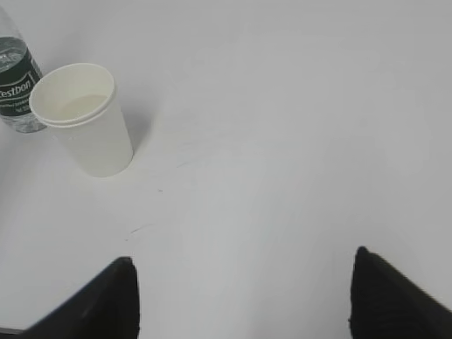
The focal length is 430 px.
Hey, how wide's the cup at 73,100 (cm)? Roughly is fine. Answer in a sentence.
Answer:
The physical width of the cup at 73,100 comes out to 6 cm.
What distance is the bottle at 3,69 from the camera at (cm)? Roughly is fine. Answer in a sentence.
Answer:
The z-distance from the camera to the bottle at 3,69 is 39 cm.
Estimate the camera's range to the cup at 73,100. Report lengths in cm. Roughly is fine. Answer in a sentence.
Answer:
The camera is separated from the cup at 73,100 by 39 cm.
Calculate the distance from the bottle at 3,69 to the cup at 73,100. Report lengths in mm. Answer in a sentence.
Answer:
The Euclidean distance from the bottle at 3,69 to the cup at 73,100 measures 66 mm.
